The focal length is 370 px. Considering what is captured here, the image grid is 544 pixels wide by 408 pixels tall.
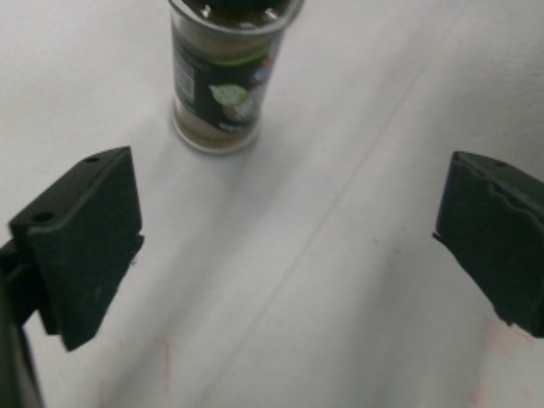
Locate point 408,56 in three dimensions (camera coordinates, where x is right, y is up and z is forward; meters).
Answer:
(0.081, 0.087, 0.218)

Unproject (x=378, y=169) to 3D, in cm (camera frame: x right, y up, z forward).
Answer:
(5.3, 1.7, 18.5)

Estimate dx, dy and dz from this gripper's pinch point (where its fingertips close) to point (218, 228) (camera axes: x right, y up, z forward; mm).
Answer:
(-26, -15, 50)

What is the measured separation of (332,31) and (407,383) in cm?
18.5

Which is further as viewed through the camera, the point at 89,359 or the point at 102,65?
the point at 102,65

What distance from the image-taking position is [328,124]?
0.19 m

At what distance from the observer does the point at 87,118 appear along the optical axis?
0.16m

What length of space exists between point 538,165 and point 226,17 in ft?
0.65

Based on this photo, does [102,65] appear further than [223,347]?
Yes

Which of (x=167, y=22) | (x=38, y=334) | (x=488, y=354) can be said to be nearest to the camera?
(x=38, y=334)

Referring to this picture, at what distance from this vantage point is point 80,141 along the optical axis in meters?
0.16

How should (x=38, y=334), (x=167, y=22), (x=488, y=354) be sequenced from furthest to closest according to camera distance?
(x=167, y=22) > (x=488, y=354) > (x=38, y=334)

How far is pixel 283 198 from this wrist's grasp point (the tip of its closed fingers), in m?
0.06

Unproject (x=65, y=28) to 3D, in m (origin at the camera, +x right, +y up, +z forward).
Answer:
(-0.101, 0.086, 0.178)

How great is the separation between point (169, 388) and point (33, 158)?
0.356 feet

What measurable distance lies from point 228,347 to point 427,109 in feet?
0.53

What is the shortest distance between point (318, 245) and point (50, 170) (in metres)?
0.12

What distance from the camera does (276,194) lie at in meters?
0.17

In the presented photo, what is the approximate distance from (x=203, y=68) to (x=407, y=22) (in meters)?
0.17

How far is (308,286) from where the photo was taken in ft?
0.51

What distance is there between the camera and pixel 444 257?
0.17 m

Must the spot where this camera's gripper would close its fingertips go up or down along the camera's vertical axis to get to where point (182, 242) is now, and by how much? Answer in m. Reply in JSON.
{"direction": "down", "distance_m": 0.020}

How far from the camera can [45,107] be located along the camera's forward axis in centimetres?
16.2

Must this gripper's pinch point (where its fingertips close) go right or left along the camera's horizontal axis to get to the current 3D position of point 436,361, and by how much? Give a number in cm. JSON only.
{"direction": "right", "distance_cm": 6.6}

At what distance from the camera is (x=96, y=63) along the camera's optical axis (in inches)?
6.88

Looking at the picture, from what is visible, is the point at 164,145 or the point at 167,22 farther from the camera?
the point at 167,22

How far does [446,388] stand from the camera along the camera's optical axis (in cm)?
15.3
